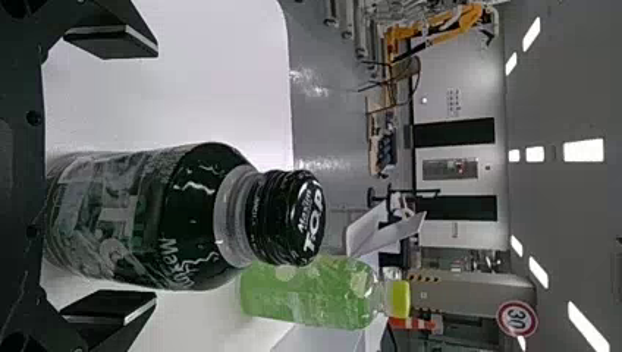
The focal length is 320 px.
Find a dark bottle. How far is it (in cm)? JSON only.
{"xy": [165, 217], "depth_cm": 11.4}
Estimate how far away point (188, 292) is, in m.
0.241
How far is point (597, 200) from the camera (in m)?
3.842
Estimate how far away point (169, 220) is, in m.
0.114
